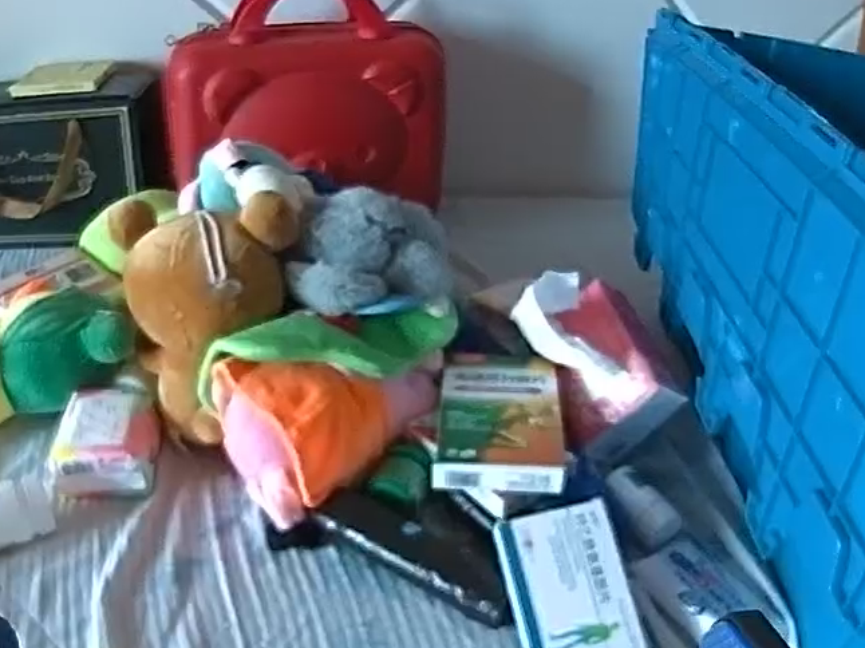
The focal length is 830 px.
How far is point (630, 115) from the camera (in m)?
1.02
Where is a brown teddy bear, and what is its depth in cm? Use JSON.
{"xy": [192, 299], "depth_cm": 56.9}
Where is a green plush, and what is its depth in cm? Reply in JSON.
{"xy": [58, 346], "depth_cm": 60.5}
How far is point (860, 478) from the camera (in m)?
0.35
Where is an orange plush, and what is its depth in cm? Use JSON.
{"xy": [312, 419], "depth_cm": 54.0}
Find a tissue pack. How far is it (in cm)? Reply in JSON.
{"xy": [591, 332], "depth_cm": 61.4}
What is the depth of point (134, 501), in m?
0.59
